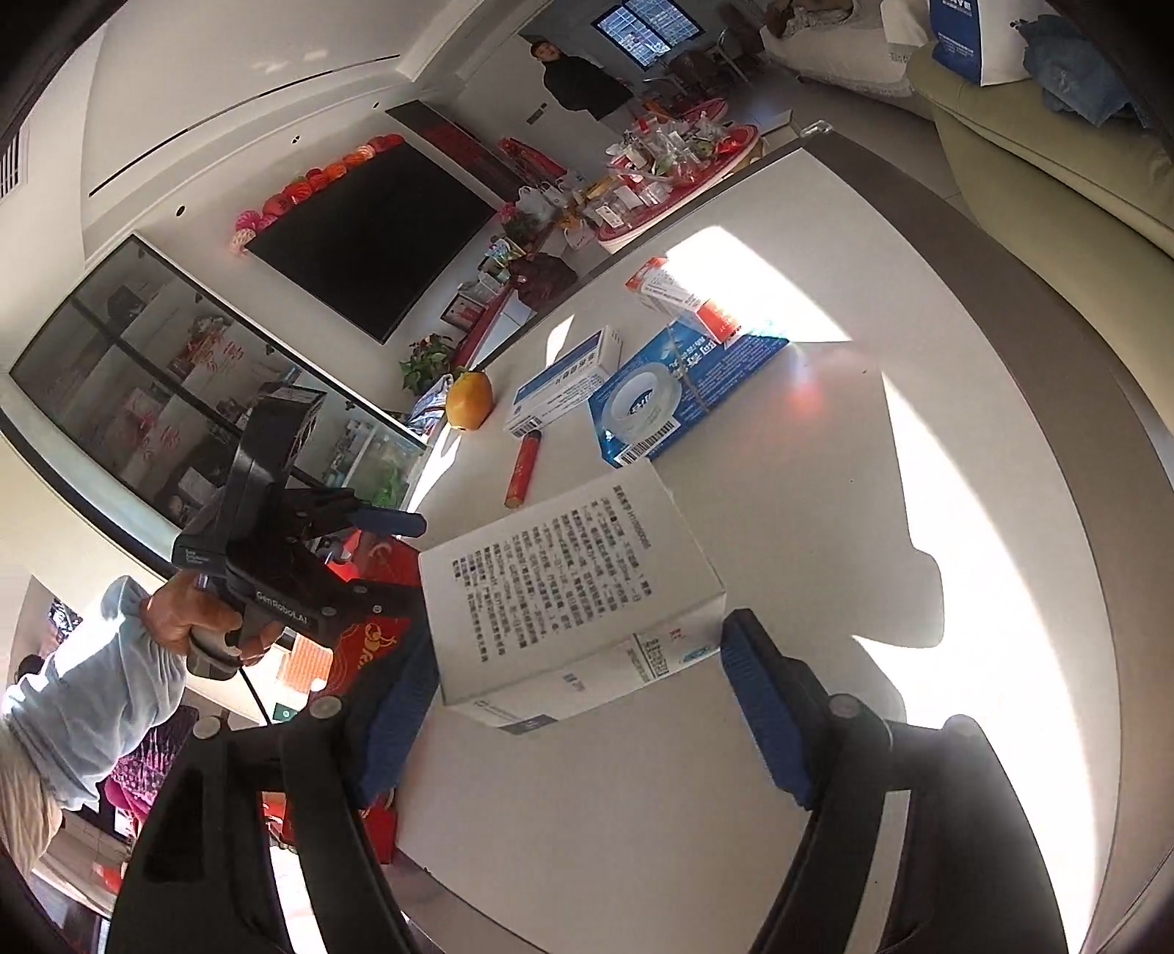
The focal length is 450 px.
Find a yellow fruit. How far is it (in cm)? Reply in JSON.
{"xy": [470, 398], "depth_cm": 53.5}
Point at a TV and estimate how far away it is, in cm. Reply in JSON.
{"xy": [376, 236], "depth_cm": 226.0}
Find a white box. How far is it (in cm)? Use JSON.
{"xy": [588, 594], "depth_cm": 10.0}
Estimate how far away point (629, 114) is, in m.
2.457
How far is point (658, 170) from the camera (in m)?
1.191
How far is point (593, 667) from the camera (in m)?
0.096
